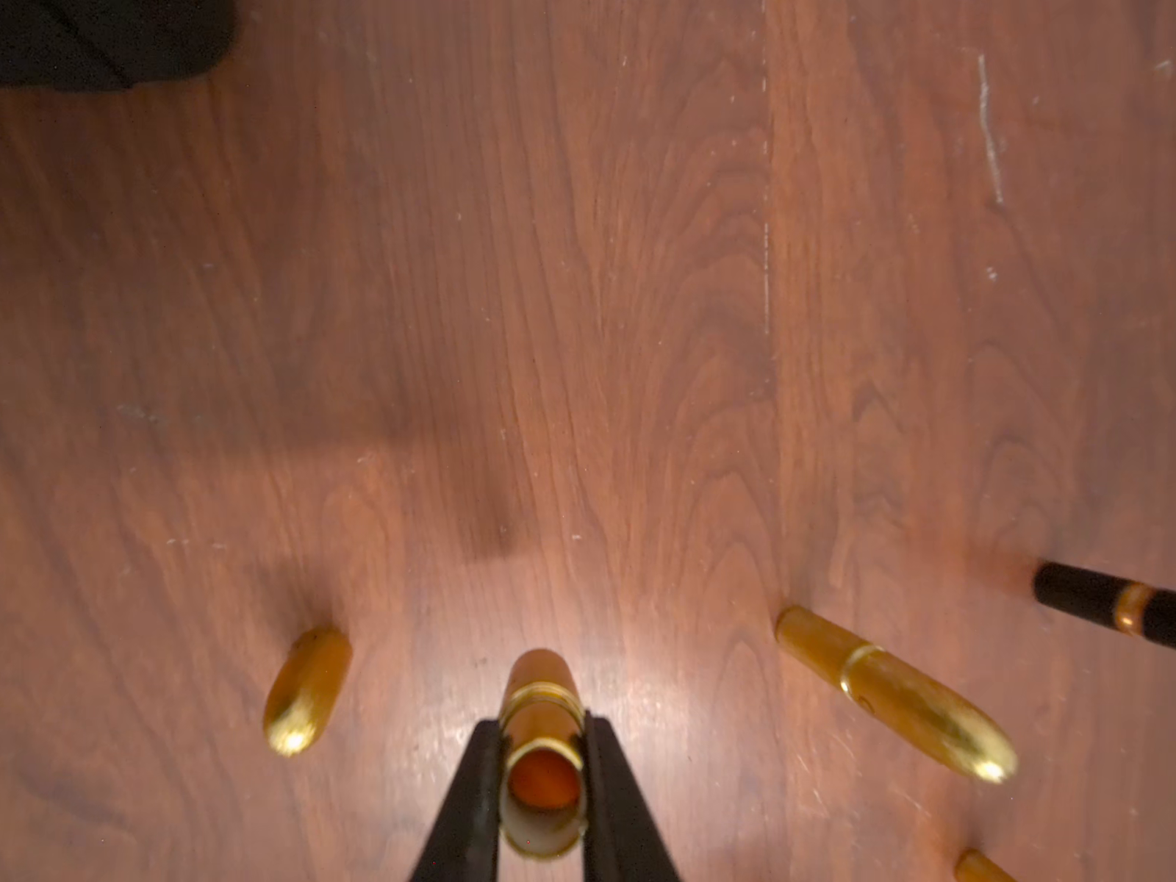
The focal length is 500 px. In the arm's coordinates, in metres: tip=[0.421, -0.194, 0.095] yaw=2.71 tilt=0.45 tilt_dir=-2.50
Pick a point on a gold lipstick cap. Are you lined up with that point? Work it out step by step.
Gold lipstick cap: at (906, 700)
Spot straight below the gripper: (546, 734)
Error right in the image: about 0.113 m
Error up in the image: about -0.021 m (as if seen from straight overhead; perspective puts the point's pixel above the landing spot)
Image right, in the arm's axes = (cos(yaw), sin(yaw)) = (cos(2.71), sin(2.71)) = (-0.908, 0.418)
Image up, in the arm's axes = (-sin(yaw), cos(yaw)) = (-0.418, -0.908)
Move = error right * image right + error up * image up = 0.113 * (-0.908, 0.418) + (-0.021) * (-0.418, -0.908) = (-0.094, 0.066) m
Goal = tip + move = (0.421, -0.194) + (-0.094, 0.066) = (0.327, -0.128) m
Length of the move = sqrt((-0.094)^2 + 0.066^2) = 0.115 m
Lined up (within 0.02 m)? 0.115 >= 0.02, so no
